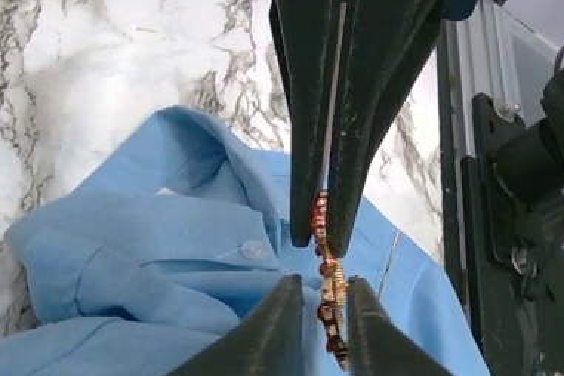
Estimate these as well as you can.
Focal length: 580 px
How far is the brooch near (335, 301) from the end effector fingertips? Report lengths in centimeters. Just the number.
0.9
